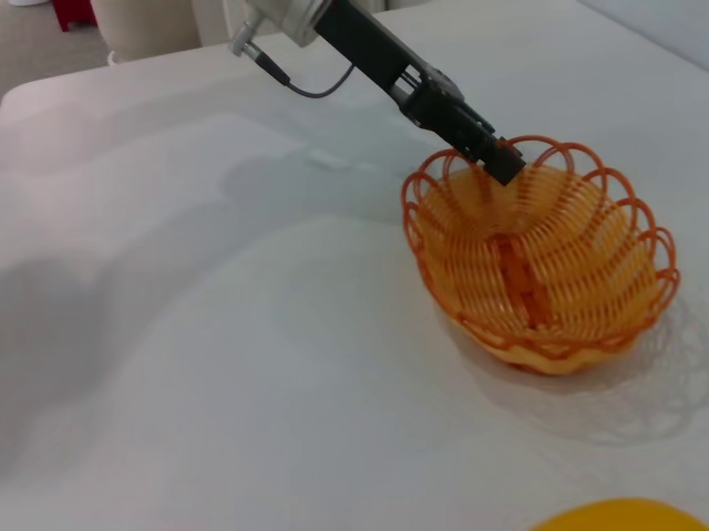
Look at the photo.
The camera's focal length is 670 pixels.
<question>Which has the lower depth value, point (506, 429) or point (624, 21)?
a: point (624, 21)
b: point (506, 429)</question>
<answer>b</answer>
<question>the depth at point (175, 477)?
a: 43 in
b: 12 in
c: 28 in
d: 18 in</question>
<answer>b</answer>
<question>How far away from the viewer does point (319, 422) sit?
a: 3 in
b: 6 in
c: 12 in</question>
<answer>c</answer>
<question>As seen in the photo, which lies farther from the camera: point (600, 77) or point (458, 512)?
a: point (600, 77)
b: point (458, 512)</question>
<answer>a</answer>
<question>I'd like the distance from the camera to point (666, 428).
a: 37 in
b: 12 in
c: 21 in</question>
<answer>b</answer>
